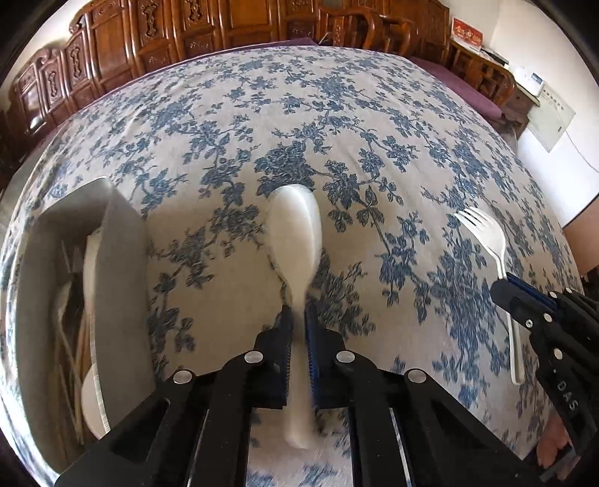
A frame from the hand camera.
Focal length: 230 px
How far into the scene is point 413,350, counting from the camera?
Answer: 12.3 cm
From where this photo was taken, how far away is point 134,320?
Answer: 10.7 cm
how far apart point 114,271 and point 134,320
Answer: 3.1 cm
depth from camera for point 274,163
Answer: 18.4 cm
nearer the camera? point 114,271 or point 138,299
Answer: Point 114,271
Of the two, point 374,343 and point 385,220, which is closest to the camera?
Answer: Point 374,343
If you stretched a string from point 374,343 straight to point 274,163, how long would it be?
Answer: 15.7 cm
